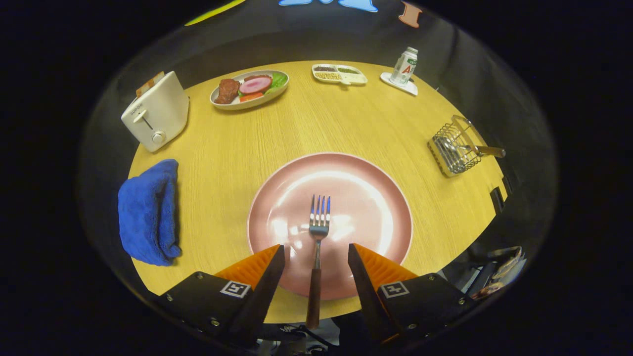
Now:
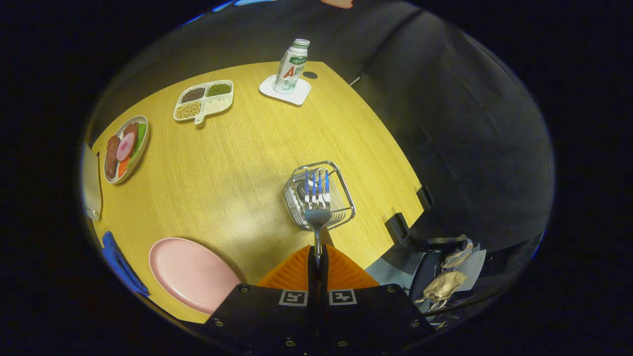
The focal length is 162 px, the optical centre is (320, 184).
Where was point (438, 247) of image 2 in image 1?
[495, 259]
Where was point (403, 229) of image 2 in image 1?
[501, 204]
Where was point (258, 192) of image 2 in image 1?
[410, 140]
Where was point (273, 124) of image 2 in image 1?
[404, 102]
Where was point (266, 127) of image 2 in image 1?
[400, 103]
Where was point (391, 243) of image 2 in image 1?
[494, 213]
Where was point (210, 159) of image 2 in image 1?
[363, 109]
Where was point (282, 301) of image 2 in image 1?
on the gripper
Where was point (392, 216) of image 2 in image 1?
[494, 189]
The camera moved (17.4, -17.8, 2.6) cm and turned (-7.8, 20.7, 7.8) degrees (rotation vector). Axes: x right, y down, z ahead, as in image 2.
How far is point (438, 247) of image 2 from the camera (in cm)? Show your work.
Match in image 1: (495, 259)
Lens distortion: too large to triangulate
Estimated depth ≈ 81.4 cm
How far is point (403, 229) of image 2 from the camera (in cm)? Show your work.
Match in image 1: (501, 204)
Lens distortion: too large to triangulate
Estimated depth ≈ 35.1 cm
